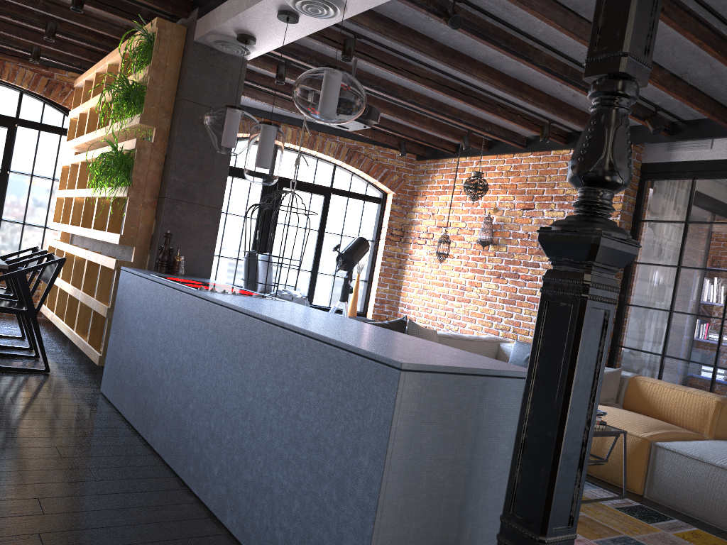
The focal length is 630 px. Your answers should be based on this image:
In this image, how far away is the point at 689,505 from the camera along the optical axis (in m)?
3.63

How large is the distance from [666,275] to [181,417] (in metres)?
4.20

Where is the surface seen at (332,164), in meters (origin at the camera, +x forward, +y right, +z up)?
(7.87, -0.39, 1.40)

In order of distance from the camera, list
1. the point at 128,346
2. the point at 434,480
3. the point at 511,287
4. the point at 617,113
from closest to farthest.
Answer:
the point at 617,113 < the point at 434,480 < the point at 128,346 < the point at 511,287

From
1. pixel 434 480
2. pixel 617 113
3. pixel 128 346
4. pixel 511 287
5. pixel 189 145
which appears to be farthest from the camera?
pixel 511 287

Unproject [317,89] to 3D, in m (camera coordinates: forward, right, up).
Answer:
(2.87, -0.21, 0.85)

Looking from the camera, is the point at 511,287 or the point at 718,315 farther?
the point at 511,287

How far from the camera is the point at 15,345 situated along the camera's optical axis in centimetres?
516

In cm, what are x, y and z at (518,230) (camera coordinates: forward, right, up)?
(641, 158, 47)

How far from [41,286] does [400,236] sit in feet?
13.4

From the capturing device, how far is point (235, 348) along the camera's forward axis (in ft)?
8.40

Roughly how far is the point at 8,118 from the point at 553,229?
21.8ft

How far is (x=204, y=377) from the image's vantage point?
2.77 m

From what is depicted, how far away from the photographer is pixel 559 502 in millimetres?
1638

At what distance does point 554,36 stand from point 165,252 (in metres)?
2.83

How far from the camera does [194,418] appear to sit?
2.80 meters

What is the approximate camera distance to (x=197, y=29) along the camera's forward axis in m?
4.20

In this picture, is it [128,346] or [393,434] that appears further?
[128,346]

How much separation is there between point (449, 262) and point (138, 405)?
4.41 meters

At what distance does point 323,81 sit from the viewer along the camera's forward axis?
9.39 ft

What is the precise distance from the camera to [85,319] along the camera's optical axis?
5.03 metres

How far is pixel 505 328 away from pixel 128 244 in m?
3.76
